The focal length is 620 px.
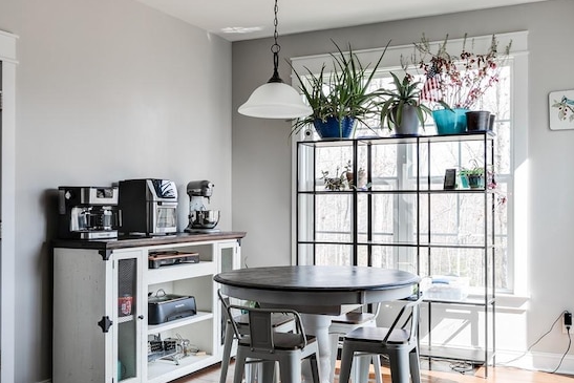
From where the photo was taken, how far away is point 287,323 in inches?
130

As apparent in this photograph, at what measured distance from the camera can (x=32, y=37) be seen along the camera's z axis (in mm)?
3695

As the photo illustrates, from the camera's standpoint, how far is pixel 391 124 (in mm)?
4747

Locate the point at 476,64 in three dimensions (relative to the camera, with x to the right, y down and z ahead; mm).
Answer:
(1420, -949, 4626)

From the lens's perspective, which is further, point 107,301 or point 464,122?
point 464,122

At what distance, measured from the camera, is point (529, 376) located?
13.9 ft

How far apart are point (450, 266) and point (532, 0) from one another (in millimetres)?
2026

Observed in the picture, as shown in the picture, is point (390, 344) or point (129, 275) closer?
point (390, 344)

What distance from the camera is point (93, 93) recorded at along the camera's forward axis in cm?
412

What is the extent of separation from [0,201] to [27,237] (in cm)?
28

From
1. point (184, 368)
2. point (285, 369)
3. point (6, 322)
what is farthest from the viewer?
point (184, 368)

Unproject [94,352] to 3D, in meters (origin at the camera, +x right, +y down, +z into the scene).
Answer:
(-1.12, 0.93, 3.58)

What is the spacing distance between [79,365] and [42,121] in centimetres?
147

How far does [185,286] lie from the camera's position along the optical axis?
15.4ft

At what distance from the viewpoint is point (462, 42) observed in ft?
15.4

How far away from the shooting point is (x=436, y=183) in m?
4.73

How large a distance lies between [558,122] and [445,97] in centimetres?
81

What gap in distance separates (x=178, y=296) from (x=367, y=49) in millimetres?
2466

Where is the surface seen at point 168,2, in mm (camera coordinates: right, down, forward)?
(-867, -1381, 4549)

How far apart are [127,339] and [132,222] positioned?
0.80 metres

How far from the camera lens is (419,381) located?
3024mm

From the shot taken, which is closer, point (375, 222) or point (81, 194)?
point (81, 194)

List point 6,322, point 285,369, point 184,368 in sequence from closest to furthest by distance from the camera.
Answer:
point 285,369, point 6,322, point 184,368
